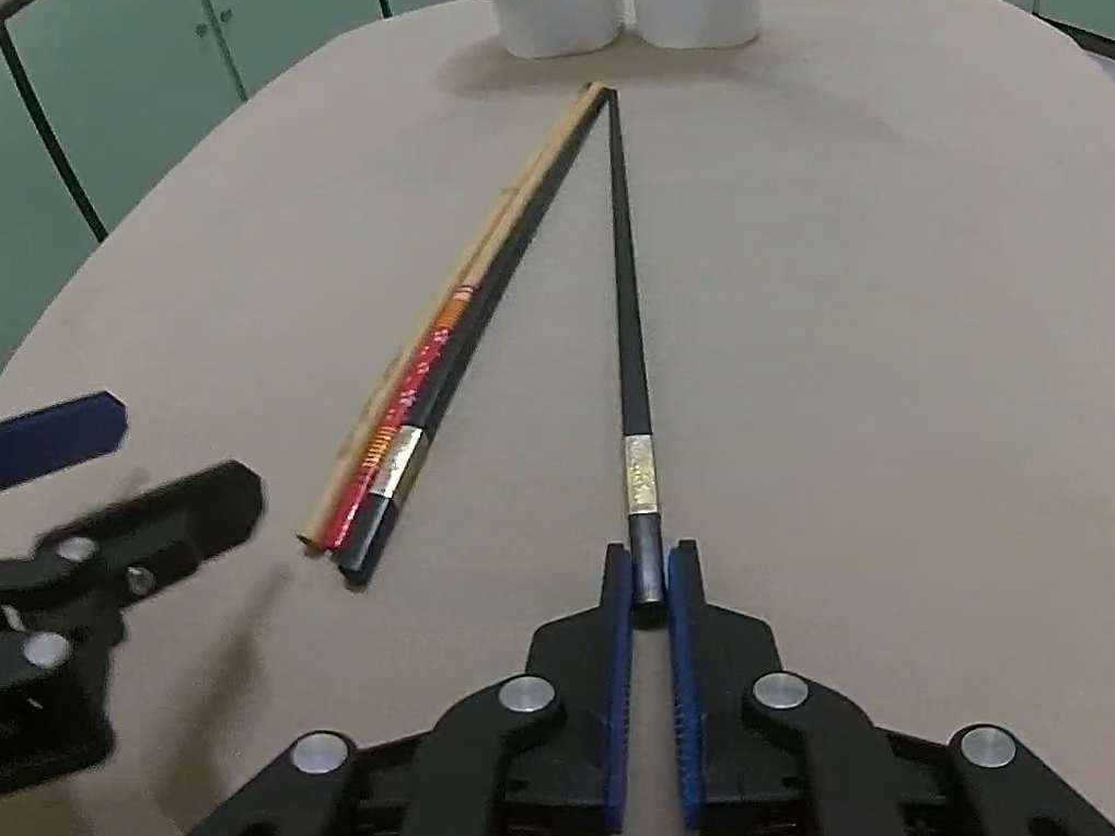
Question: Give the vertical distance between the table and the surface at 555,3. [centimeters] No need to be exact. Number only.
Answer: 3

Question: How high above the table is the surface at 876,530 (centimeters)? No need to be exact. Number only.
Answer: 0

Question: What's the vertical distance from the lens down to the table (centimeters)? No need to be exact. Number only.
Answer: 12

